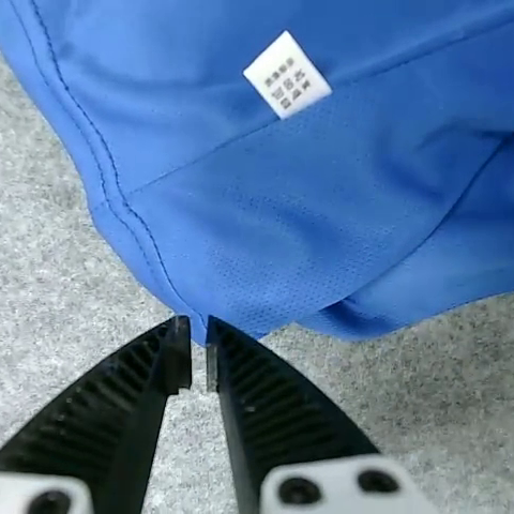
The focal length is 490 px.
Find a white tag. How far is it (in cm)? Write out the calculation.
Pixel: (283, 75)
Endpoints: (265, 52), (307, 106)
Apparent size = sqrt((307 - 265)^2 + (106 - 52)^2) = 68 px
True size ≈ 2.1 cm
Distance = focal length * true size / apparent size = 490 * 2.1 / 68 = 15.1 cm
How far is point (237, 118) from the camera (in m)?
0.155
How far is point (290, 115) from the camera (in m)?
0.155
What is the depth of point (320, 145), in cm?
15.4
